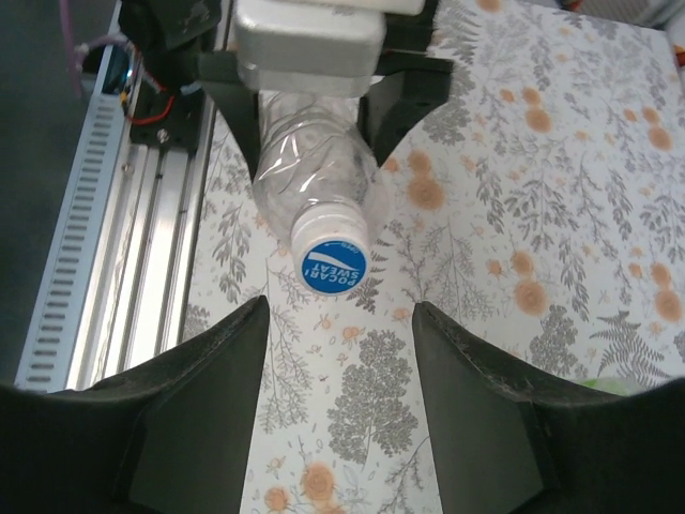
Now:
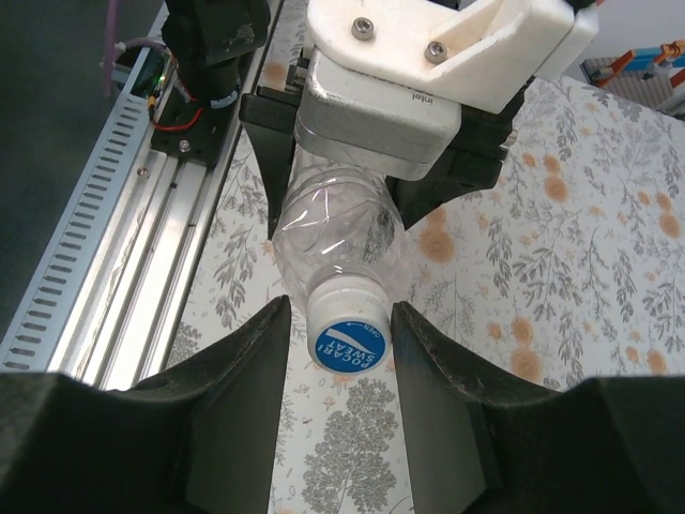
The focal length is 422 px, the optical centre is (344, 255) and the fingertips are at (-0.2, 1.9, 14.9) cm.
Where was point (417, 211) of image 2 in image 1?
[387, 143]
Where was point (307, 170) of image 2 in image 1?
[275, 123]
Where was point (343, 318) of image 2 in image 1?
[321, 239]
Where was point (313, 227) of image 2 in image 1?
[286, 171]
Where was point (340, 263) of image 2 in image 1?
[314, 196]
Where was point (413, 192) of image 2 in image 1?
[379, 124]
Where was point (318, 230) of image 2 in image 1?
[291, 171]
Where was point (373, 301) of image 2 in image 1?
[347, 222]
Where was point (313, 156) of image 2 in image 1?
[280, 110]
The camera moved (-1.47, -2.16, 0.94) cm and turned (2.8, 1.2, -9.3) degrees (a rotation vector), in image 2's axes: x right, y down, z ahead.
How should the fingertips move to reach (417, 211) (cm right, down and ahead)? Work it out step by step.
Match in image 1: (387, 143)
Lens distortion: small
Corrected for the turn = (387, 143) rotated by (-2.8, -1.2, 9.3) degrees = (393, 173)
Shift in y = 173 - 211 = -38 px
Pixels from centre = 173 - 255 = -82 px
Depth = (focal length * move down - pixels from centre * move ahead) / shift = (422 * (-2.16) - (-82) * 0.94) / (-38) = (-911.52 - (-77.08)) / (-38) = -834.44 / (-38) = 22.0 cm
Right of the camera = (x - centre x) * depth / focal length = (417 - 344) * 22.0 / 422 = 3.8 cm
Down from the camera = (y - centre y) * depth / focal length = (211 - 255) * 22.0 / 422 = -2.3 cm
Offset = (right, down, depth) - fingertips = (3.8, -2.3, 22.0) - (-0.2, 1.9, 14.9) = (4.0, -4.2, 7.1) cm
Between the fingers? no
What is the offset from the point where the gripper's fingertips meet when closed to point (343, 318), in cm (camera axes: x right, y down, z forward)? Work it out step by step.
Match in image 1: (321, 239)
Lens distortion: small
Corrected for the turn = (321, 239) rotated by (-2.8, -1.2, 9.3) degrees = (313, 255)
Shift in y = 255 - 318 = -63 px
Pixels from centre = 255 - 255 = 0 px
Depth = (focal length * move down - pixels from centre * move ahead) / shift = (422 * (-2.16) - 0 * 0.94) / (-63) = (-911.52 - 0) / (-63) = -911.52 / (-63) = 14.5 cm
Right of the camera = (x - centre x) * depth / focal length = (343 - 344) * 14.5 / 422 = 0.0 cm
Down from the camera = (y - centre y) * depth / focal length = (318 - 255) * 14.5 / 422 = 2.2 cm
Offset = (right, down, depth) - fingertips = (0.0, 2.2, 14.5) - (-0.2, 1.9, 14.9) = (0.2, 0.3, -0.4) cm
Between the fingers? yes
